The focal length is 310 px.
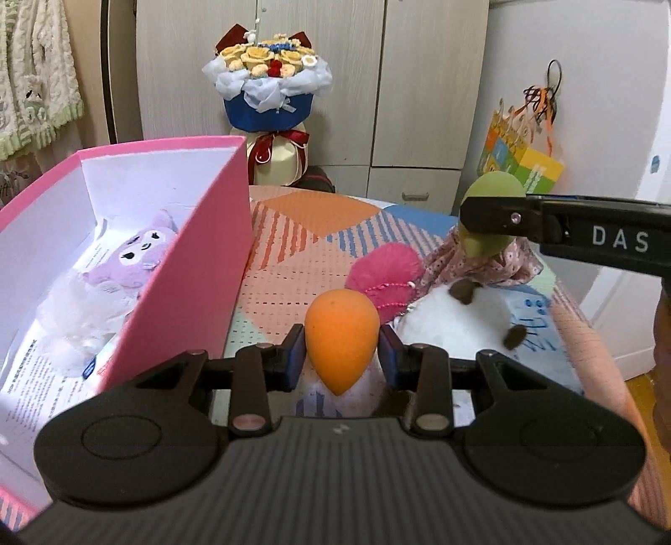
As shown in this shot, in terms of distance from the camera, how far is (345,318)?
0.447 feet

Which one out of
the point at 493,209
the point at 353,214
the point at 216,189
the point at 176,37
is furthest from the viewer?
the point at 176,37

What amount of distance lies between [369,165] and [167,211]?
0.765 meters

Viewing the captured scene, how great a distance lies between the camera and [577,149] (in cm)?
50.1

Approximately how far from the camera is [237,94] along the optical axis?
1.692ft

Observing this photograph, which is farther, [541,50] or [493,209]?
[541,50]

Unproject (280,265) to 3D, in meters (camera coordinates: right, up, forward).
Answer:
(-0.054, -0.006, 0.292)

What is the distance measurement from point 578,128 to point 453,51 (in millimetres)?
471

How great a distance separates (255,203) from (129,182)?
0.551ft

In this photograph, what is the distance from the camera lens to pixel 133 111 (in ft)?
2.812

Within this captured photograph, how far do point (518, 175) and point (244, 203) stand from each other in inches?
22.51

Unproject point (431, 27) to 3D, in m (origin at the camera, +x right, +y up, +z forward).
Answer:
(0.272, 0.677, 0.701)

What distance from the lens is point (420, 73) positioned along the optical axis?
79.0 cm

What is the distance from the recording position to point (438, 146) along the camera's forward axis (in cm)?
94.9

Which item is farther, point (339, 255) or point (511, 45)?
point (511, 45)

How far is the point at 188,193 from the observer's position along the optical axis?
0.274 m

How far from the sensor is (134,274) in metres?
0.210

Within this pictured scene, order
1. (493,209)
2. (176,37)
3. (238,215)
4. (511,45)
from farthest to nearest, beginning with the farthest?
(511,45) → (176,37) → (238,215) → (493,209)

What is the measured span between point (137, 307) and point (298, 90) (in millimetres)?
575

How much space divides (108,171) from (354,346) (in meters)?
0.301

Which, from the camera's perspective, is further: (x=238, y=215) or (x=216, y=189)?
(x=238, y=215)

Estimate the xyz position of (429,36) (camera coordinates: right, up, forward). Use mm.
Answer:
(266, 651, 719)

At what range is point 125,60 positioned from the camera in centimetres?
71.8
